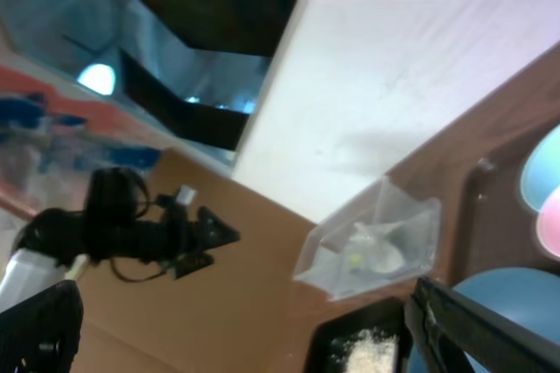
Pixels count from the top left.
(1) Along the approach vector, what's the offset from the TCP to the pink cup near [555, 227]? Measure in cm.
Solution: around 14.7 cm
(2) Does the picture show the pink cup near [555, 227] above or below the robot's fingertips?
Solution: above
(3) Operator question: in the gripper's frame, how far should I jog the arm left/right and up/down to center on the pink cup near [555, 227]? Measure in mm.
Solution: right 239 mm / down 63 mm
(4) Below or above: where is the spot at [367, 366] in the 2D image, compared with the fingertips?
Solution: below
